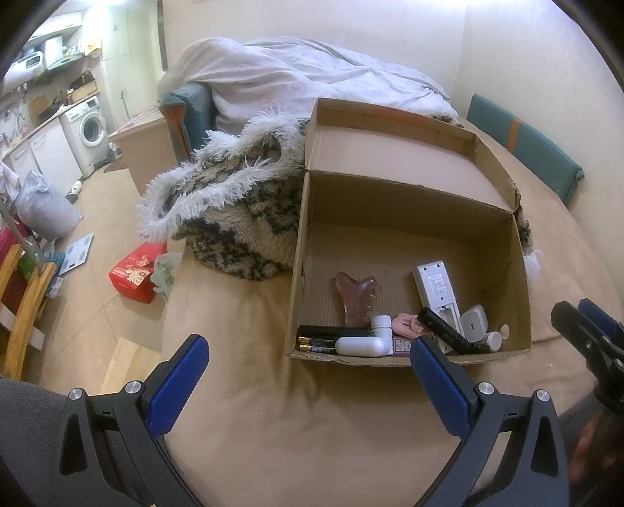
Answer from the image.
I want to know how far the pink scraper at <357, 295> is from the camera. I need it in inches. 11.3 in.
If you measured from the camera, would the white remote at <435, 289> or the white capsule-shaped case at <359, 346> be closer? I'd say the white capsule-shaped case.
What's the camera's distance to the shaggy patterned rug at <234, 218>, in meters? Roughly 0.296 m.
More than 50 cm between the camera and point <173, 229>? Nope.
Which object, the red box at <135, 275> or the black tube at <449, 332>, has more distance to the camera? I'd go with the red box.
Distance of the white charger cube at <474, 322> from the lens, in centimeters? 24.8 cm.
